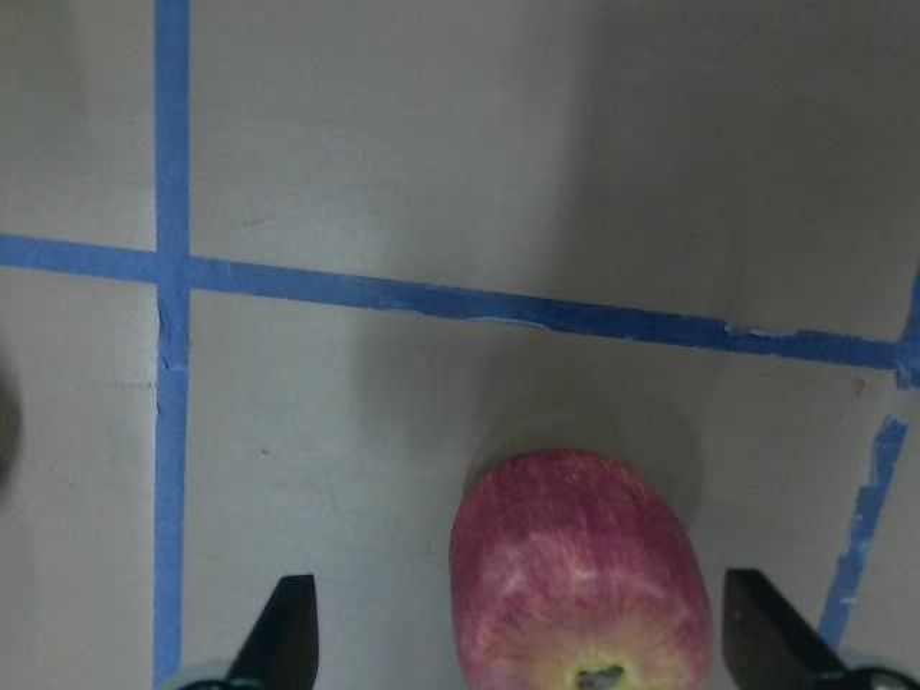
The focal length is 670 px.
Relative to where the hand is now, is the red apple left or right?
right
